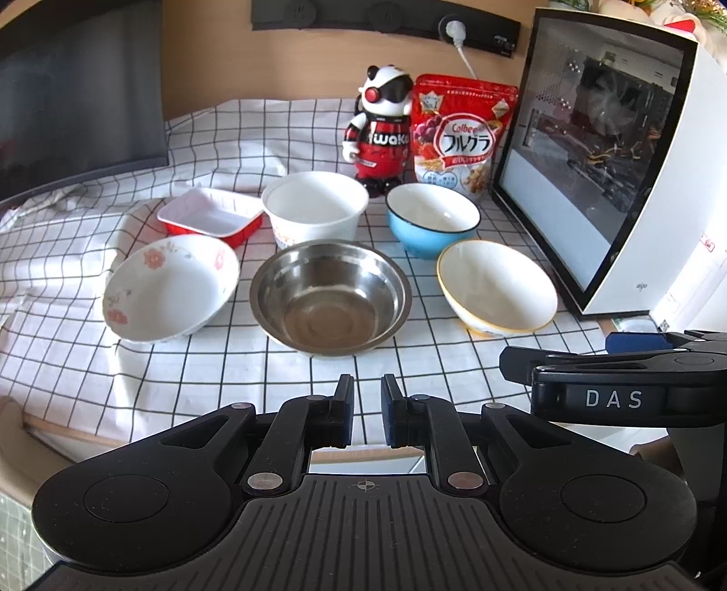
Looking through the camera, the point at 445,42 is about 471 millimetres away.
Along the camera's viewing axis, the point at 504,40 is 467 millimetres out.
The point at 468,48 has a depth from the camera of 495 millimetres.
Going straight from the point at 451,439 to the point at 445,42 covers 647 millimetres.
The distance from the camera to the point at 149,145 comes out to 444 millimetres.
